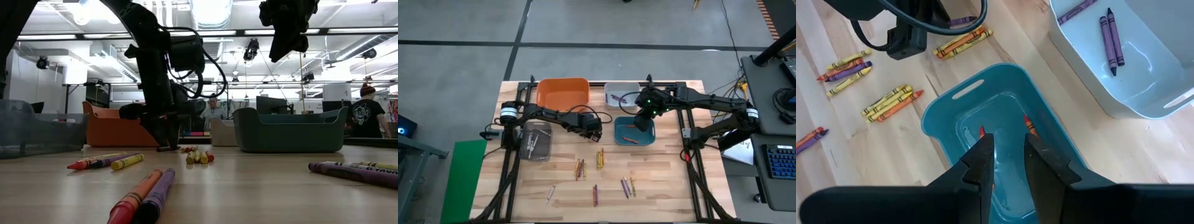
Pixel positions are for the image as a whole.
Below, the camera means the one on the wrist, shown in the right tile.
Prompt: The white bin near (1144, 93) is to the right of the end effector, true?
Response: yes

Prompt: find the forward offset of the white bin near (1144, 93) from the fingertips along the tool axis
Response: approx. 176 millimeters

